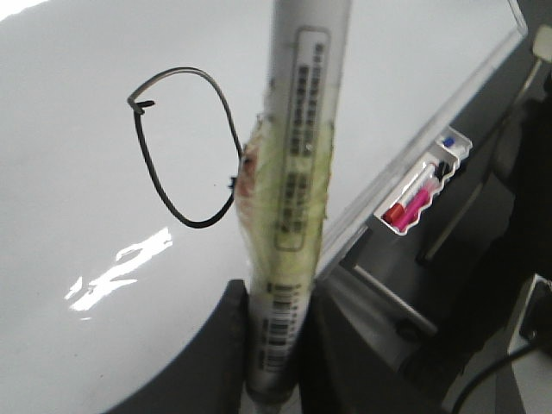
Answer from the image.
Along the viewing direction, how far away is the surface at (172, 247)? Reply in plain English.
9.7 in.

Point to a white marker. Not visible? Then just say "unknown".
(298, 173)

Which object, the surface at (344, 396) or the surface at (195, 241), has more distance to the camera? Reply in plain English.
My answer is the surface at (195, 241).

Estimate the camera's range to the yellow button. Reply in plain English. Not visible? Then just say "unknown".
unknown

